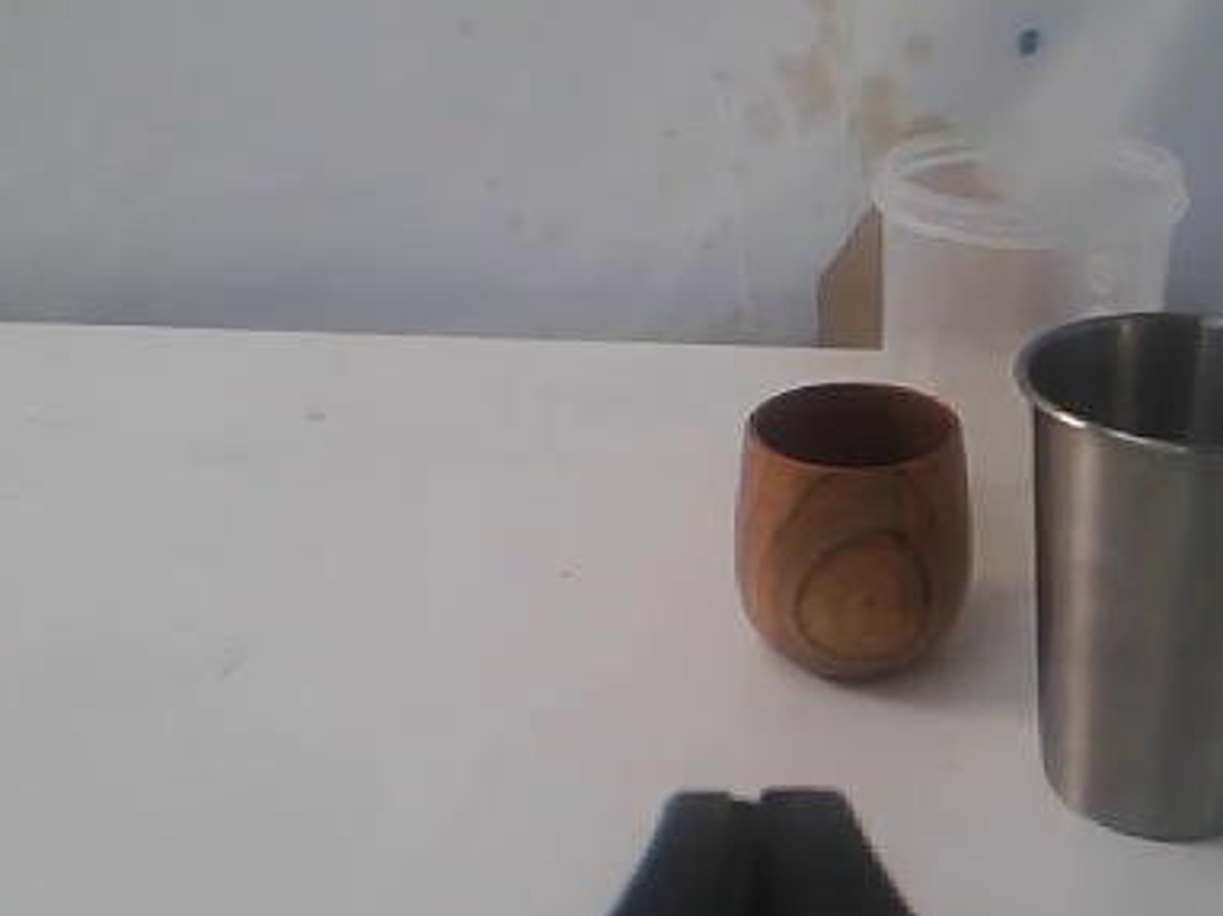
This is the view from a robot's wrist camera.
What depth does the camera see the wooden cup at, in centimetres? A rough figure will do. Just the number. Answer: 46
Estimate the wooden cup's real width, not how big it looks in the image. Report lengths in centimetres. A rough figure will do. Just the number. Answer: 7
